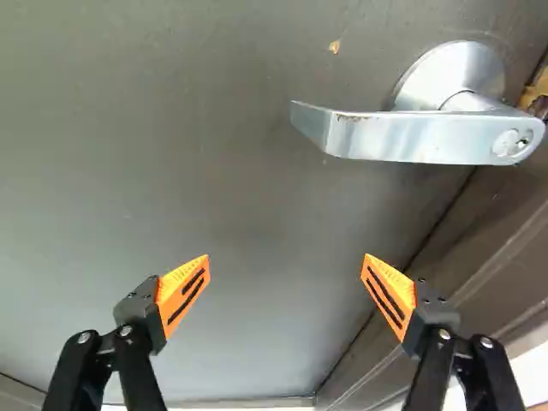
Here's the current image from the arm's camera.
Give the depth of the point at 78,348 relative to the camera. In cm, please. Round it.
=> 9
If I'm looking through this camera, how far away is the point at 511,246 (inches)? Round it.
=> 6
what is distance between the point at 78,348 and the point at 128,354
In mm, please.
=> 26
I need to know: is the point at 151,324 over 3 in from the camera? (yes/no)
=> yes
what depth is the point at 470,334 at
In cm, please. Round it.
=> 20
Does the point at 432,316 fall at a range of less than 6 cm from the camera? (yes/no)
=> no
